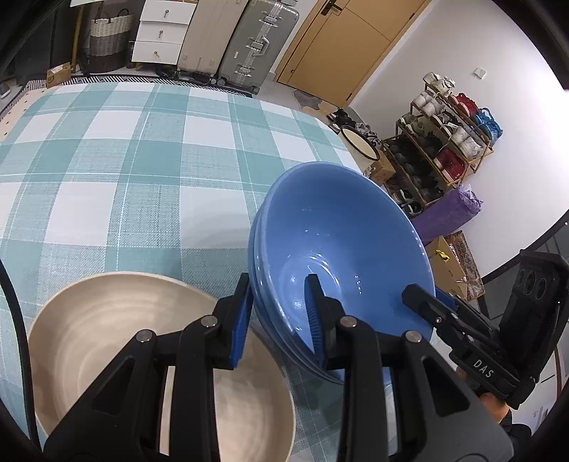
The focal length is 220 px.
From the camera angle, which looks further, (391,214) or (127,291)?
(391,214)

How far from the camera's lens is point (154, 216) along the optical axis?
0.222 metres

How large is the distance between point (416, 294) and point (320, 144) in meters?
0.414

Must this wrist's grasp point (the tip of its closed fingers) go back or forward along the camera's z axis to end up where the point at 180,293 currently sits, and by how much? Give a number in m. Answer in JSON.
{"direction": "forward", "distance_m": 0.030}

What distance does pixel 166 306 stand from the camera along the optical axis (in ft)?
0.526

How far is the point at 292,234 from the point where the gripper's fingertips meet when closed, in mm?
78

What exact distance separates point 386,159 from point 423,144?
1.272ft

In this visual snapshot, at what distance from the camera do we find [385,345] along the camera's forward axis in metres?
0.070

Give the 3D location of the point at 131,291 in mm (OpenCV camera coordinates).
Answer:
(-123, 58, 145)

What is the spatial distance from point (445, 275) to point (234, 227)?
120.4 cm

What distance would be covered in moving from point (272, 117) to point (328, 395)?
53.1 centimetres

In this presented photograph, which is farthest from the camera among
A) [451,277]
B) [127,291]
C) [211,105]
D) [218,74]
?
[218,74]

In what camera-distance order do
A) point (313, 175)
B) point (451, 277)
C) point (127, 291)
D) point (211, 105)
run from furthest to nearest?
point (451, 277) > point (211, 105) > point (313, 175) > point (127, 291)

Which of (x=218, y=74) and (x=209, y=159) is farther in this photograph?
(x=218, y=74)

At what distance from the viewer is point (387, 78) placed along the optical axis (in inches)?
85.35

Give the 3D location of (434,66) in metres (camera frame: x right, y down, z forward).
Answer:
(1.804, -1.809, 1.536)

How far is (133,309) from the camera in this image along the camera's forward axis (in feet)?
0.479

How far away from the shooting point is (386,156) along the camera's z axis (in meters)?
1.828

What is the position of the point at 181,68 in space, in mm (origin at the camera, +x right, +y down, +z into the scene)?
(-802, -1264, 1326)

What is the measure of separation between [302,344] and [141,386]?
0.082m

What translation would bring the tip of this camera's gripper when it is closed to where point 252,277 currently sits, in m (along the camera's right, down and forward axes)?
(-0.015, -0.004, -0.009)

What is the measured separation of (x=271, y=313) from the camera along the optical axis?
110 mm

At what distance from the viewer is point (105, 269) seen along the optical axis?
0.538ft

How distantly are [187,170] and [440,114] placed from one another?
6.441 ft

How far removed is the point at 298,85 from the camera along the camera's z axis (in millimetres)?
2301

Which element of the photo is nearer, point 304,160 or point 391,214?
point 391,214

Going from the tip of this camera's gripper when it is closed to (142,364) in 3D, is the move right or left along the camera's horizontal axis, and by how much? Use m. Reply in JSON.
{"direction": "left", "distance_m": 0.047}
